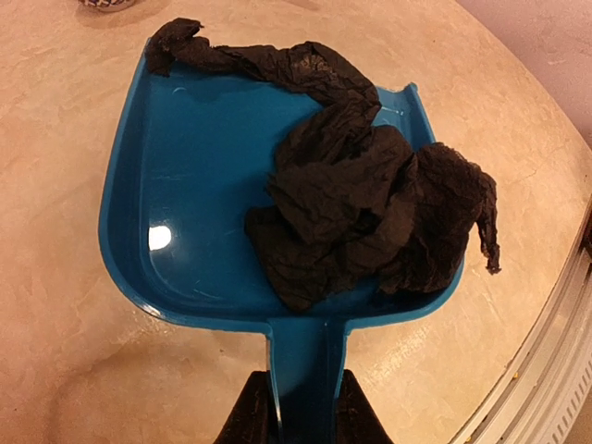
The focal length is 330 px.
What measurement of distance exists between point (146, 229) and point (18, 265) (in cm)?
15.5

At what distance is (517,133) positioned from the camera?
33.3 centimetres

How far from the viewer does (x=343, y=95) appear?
0.122 metres

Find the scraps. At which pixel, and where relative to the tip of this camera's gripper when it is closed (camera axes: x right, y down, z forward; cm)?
(365, 209), offset (1.8, -5.4, -0.6)

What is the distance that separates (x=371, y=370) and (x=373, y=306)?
11.8 cm

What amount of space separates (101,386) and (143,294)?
0.432 ft

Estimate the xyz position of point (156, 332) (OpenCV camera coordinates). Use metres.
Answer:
(-0.083, 0.065, 0.174)

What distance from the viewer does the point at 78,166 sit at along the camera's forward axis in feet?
0.654

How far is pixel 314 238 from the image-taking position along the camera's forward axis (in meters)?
0.088

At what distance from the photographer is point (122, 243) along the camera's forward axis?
85 mm

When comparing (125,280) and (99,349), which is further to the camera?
(99,349)

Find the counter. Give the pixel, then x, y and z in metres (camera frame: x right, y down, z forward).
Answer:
[55, 351], at (-0.148, 0.080, 0.152)

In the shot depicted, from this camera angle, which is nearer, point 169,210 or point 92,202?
point 169,210

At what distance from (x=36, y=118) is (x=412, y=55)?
1.292 feet

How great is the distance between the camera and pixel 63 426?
5.32 inches

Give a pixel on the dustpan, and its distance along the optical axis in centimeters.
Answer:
[184,175], 10.8 centimeters

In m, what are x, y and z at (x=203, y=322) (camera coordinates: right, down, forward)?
(-0.023, 0.024, 0.074)

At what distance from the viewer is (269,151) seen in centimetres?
11.6

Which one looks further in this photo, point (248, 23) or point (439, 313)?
point (248, 23)

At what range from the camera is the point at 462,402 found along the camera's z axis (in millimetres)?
194
